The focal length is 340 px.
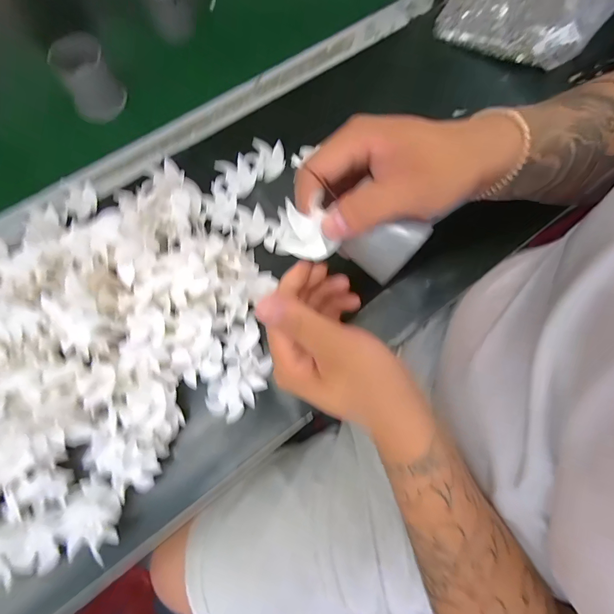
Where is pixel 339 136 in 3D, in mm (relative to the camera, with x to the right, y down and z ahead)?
(19, -100, 200)

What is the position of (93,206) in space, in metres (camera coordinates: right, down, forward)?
(-0.212, -0.100, 0.337)

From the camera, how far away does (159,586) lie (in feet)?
1.31

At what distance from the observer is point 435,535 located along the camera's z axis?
0.23m

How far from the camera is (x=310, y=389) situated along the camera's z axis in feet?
0.69

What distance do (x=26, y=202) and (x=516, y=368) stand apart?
0.46 m

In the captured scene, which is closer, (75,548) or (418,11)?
(75,548)

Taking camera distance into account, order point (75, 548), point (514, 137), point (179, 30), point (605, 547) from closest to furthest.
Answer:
point (605, 547) → point (514, 137) → point (75, 548) → point (179, 30)

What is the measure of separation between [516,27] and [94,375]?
1.953 ft

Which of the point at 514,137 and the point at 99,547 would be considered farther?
the point at 99,547

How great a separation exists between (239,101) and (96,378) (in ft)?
1.07

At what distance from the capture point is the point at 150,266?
28.9 centimetres

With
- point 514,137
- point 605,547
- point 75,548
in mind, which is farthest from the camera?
point 75,548

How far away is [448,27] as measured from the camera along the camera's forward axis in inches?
16.56

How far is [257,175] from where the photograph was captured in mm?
351

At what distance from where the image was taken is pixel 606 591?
183 millimetres

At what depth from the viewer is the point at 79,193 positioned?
1.106ft

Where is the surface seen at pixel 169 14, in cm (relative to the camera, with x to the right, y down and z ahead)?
(-15.7, -33.3, 38.7)

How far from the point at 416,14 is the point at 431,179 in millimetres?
389

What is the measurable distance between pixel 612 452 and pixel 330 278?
0.619 feet

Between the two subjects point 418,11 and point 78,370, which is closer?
point 78,370

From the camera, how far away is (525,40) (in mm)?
410

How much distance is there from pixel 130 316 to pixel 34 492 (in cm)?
15.2
